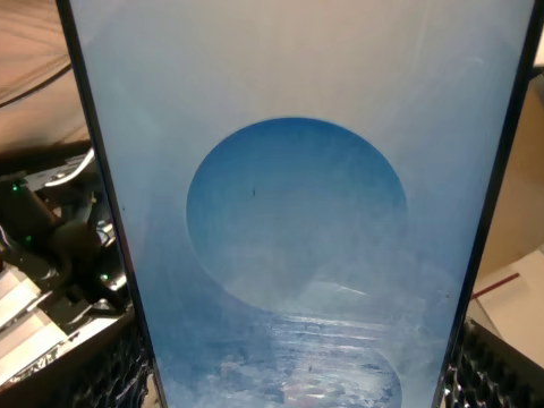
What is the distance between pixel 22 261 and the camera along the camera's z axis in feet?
1.48

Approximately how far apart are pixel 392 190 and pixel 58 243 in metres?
0.48

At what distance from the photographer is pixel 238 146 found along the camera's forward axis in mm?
70

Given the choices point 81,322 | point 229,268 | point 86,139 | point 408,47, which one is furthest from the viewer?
point 86,139

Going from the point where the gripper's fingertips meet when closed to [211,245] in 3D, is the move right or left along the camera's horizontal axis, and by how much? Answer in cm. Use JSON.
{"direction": "left", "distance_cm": 2.0}

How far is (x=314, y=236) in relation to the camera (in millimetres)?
77

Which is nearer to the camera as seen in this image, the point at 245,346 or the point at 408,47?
the point at 408,47

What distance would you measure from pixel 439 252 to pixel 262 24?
5.6 centimetres

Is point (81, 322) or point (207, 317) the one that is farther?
point (81, 322)

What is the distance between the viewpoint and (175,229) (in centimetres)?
7.9

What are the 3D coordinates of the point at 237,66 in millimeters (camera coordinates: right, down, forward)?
(-6, -24, 64)

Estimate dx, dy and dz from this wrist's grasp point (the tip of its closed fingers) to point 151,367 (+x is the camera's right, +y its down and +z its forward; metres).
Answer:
(-0.038, 0.008, 0.002)

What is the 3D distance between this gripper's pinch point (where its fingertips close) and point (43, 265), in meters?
0.45

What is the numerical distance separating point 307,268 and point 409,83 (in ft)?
0.14

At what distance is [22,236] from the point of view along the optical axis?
17.85 inches

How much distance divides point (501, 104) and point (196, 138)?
55 millimetres

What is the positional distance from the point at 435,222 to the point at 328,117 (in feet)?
0.10

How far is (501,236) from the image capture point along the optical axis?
86.1 centimetres

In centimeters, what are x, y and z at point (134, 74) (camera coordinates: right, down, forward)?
(-2.4, -2.3, 6.7)

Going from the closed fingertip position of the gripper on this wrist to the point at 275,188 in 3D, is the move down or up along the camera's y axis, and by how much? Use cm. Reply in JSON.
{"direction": "up", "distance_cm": 3.7}

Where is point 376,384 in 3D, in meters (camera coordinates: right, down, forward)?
(0.027, 0.046, 0.091)

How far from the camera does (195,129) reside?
0.229 ft

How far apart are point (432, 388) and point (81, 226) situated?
482 millimetres

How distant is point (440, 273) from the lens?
76mm

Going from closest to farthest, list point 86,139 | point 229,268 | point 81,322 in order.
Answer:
1. point 229,268
2. point 81,322
3. point 86,139

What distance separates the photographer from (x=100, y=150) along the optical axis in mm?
74
